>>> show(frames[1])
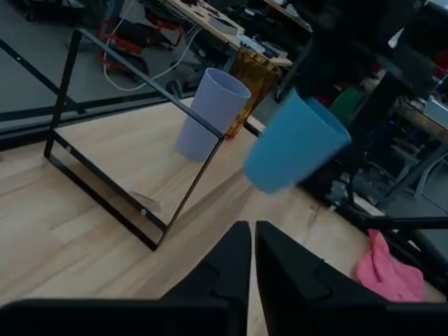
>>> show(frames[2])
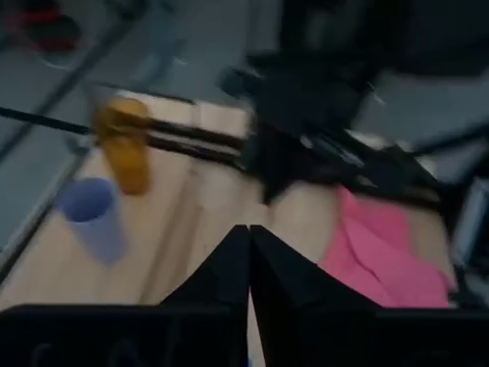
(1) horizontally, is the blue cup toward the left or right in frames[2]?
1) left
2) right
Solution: 1
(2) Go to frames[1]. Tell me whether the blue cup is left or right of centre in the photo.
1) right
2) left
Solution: 1
